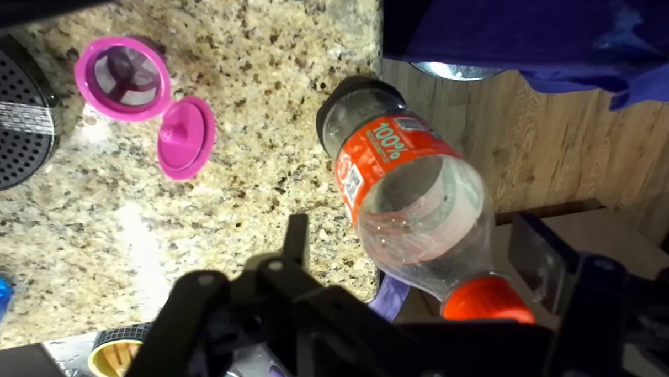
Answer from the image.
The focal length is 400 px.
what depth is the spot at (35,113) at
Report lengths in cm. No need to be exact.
26 centimetres
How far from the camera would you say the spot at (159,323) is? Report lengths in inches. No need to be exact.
4 inches
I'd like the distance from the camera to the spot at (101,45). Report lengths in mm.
239 millimetres
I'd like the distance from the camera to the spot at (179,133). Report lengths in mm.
244 millimetres
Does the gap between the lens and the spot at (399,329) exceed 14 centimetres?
No
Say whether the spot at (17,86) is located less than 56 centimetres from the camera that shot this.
Yes
